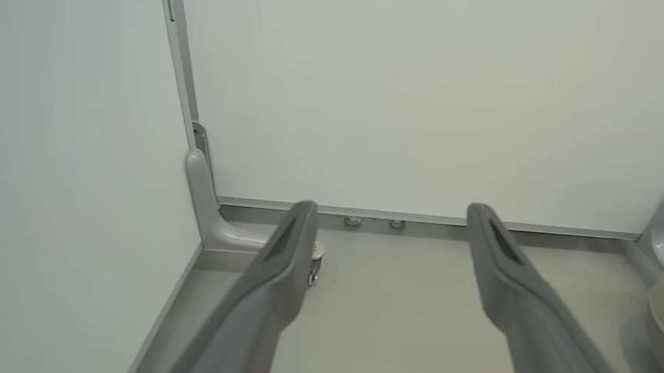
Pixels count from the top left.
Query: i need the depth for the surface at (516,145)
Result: ~0.658 metres
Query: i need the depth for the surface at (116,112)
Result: ~0.411 metres
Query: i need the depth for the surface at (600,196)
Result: ~0.700 metres
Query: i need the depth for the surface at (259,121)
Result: ~0.683 metres
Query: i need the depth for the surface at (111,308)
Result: ~0.432 metres
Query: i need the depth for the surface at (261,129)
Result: ~0.691 metres
